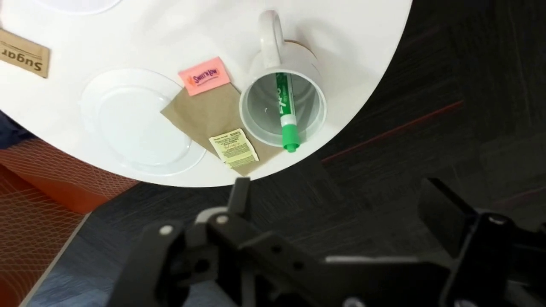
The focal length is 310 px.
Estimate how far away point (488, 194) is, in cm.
147.3
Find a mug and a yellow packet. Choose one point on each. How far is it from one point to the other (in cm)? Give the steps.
Mug: at (300, 57), depth: about 32.4 cm
Yellow packet: at (234, 149), depth: about 48.1 cm
Offset in the image plane: about 12.8 cm
Depth offset = 48.1 - 32.4 = 15.7 cm
Straight-line distance = sqrt(offset in the image plane^2 + depth offset^2) = sqrt(12.8^2 + 15.7^2) = 20.3 cm
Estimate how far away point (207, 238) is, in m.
0.111
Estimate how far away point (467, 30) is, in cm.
104.5
